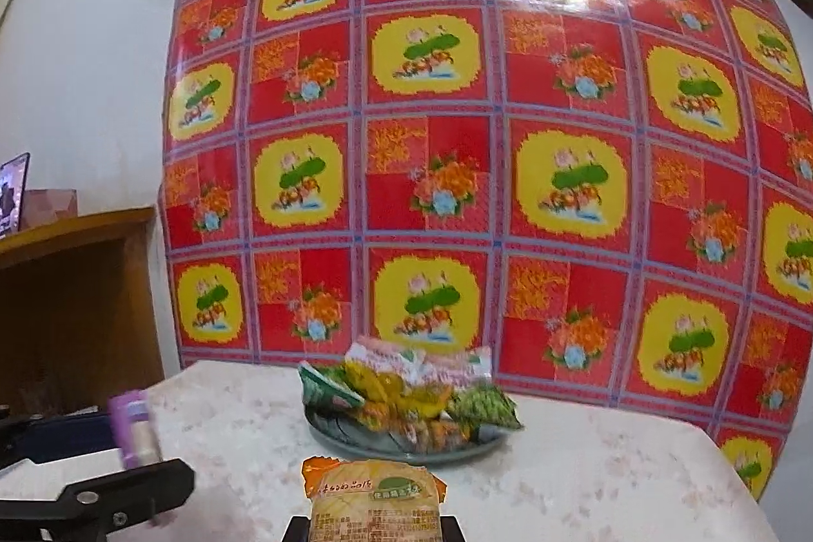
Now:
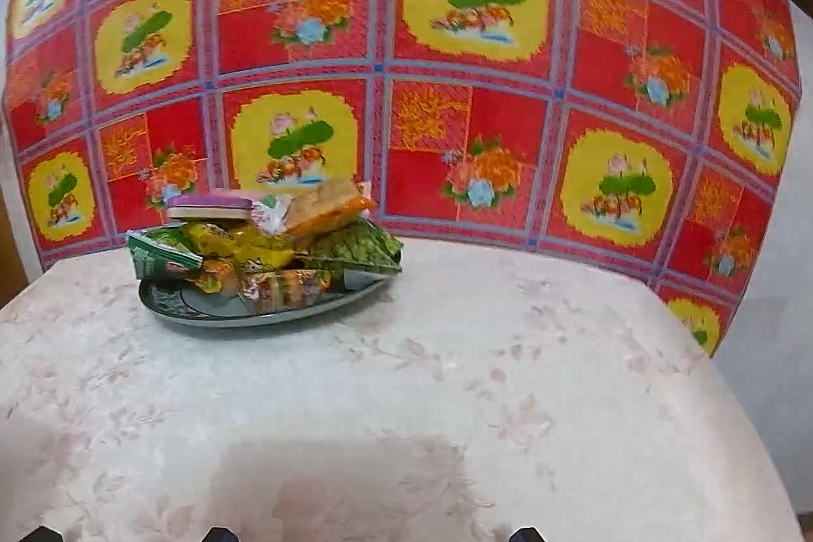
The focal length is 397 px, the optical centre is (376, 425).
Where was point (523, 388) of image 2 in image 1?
[602, 520]
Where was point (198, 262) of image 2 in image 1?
[361, 402]
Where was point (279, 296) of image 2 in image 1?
[429, 442]
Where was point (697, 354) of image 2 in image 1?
[738, 488]
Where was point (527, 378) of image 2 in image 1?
[605, 514]
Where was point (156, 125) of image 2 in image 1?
[308, 263]
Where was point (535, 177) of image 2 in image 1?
[618, 341]
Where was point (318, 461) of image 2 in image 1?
out of view
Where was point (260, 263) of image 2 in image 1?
[416, 413]
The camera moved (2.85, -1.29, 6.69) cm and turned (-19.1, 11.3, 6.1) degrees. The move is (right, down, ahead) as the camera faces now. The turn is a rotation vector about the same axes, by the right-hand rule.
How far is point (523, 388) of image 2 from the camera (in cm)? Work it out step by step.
Same point in image 1: (602, 520)
Lens distortion: too large to triangulate
Depth by eye ≈ 17.6 cm
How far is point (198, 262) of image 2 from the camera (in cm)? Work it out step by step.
Same point in image 1: (361, 402)
Lens distortion: too large to triangulate
Depth by eye ≈ 20.2 cm
